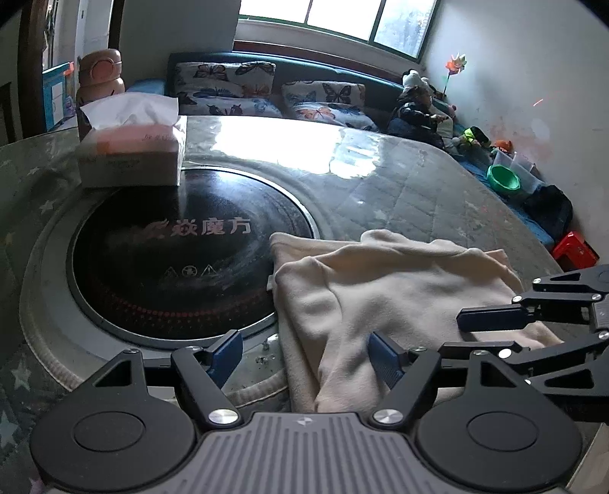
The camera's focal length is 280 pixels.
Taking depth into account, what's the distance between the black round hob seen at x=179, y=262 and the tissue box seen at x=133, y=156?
That's roughly 14 cm.
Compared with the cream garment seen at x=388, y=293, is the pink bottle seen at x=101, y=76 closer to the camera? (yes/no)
no
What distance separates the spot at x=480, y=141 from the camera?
I'd estimate 181 cm.
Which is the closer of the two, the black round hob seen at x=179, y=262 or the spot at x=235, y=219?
The black round hob seen at x=179, y=262, by the look of it.
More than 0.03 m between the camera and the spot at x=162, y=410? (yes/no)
yes
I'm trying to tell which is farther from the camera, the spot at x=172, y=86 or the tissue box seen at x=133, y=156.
The spot at x=172, y=86 is deeper.
